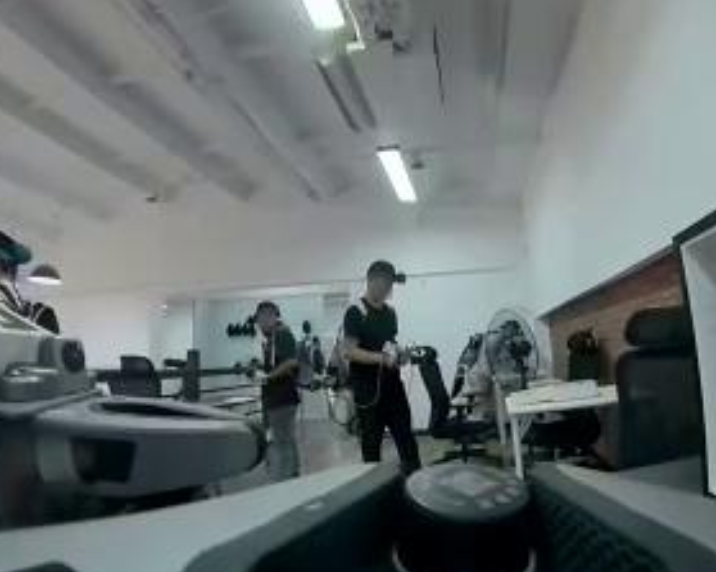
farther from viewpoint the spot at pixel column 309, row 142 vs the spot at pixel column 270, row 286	The spot at pixel column 270, row 286.
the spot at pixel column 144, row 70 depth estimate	10.7 feet.
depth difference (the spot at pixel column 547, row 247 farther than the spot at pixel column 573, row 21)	5.6 feet.
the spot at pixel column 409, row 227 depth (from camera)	17.3 feet.
